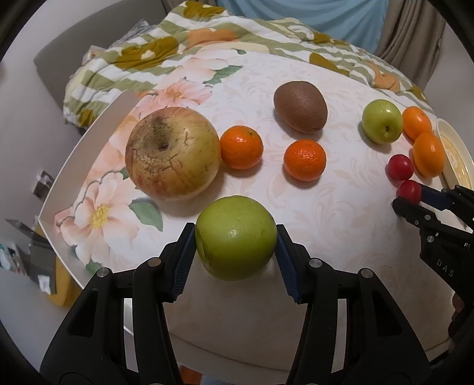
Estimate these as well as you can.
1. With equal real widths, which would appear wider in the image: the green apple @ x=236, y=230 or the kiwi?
the green apple
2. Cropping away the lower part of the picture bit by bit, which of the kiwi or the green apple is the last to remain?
the kiwi
